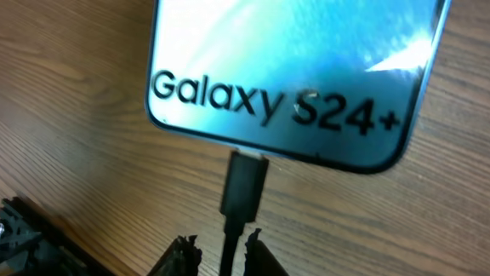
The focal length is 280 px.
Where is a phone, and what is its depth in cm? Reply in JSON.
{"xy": [288, 79], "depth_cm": 7.5}
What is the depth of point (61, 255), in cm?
33.0
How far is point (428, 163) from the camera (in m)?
0.217
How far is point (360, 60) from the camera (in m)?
0.070
